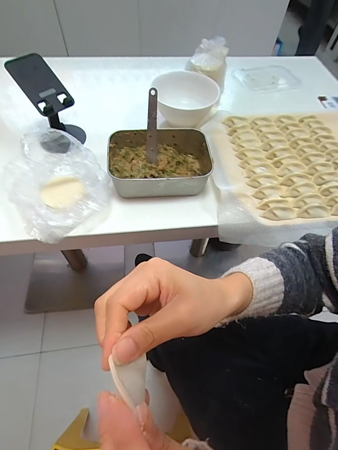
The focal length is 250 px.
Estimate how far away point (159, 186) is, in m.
0.43
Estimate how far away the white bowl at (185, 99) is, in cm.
54.1
